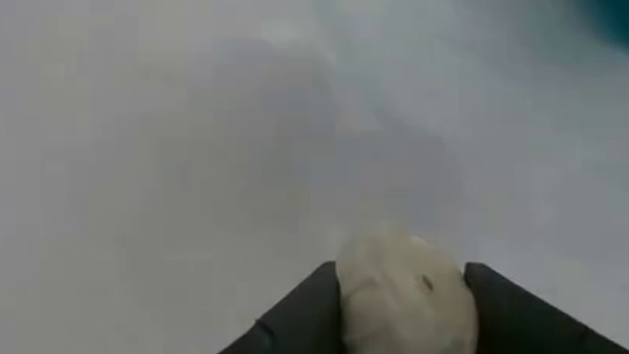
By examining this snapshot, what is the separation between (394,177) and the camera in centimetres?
16.7

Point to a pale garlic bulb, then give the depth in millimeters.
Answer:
(402,314), 87 millimeters

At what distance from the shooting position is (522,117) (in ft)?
0.55

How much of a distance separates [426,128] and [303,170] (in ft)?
0.14

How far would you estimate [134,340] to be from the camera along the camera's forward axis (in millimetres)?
171

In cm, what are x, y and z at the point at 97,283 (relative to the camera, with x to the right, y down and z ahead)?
(-7.0, 3.5, 16.8)

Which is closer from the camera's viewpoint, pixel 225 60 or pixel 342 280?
pixel 342 280

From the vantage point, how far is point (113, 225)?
0.17 metres

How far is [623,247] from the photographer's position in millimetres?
174

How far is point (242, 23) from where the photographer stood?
0.16m

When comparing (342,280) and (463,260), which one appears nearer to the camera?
(342,280)

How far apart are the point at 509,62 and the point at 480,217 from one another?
5.4 cm

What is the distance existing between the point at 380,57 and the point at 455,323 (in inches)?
3.88

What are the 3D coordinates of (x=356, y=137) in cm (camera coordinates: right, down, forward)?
(1.4, -1.3, 16.5)

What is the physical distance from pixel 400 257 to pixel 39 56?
126mm

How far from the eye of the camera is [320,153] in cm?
16.5

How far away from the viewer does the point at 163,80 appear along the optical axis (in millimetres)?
160
